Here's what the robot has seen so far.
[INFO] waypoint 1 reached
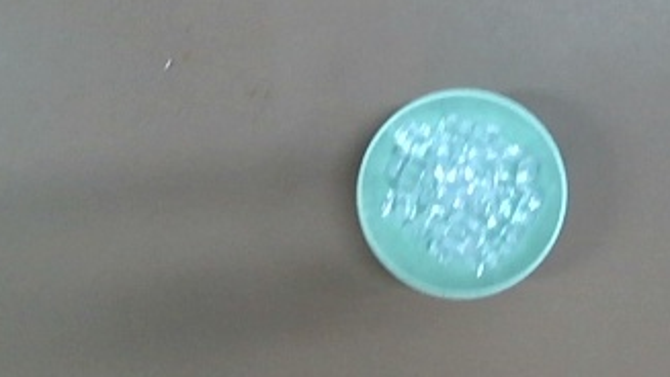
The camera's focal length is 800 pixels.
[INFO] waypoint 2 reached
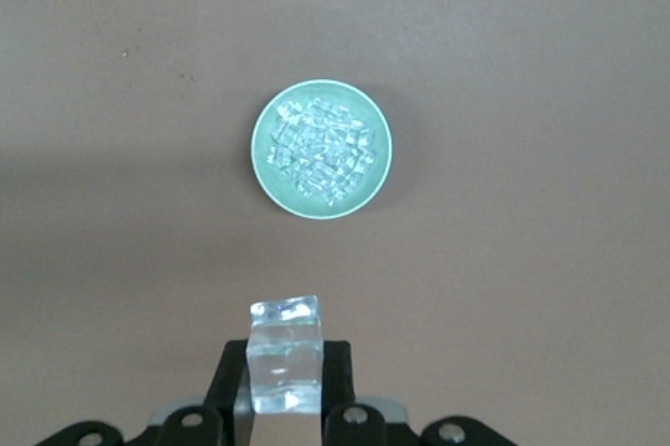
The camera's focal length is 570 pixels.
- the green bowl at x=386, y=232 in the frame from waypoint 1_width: 0.139 m
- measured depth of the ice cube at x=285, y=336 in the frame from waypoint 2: 0.151 m
